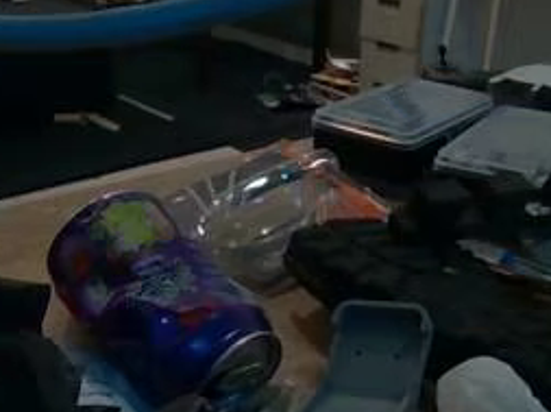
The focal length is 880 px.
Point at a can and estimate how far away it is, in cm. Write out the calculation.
Pixel: (144, 288)
Opposite edges: (110, 357), (212, 259)
Span in pixels = sqrt((212 - 110)**2 + (357 - 259)**2) = 141 px
Real span ~ 6.7 cm
Distance from the camera = focal length * real span / span in pixels = 880 * 6.7 / 141 = 41.8 cm
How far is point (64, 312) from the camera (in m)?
0.47
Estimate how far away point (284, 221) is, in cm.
55.3
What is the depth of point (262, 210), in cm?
56.2
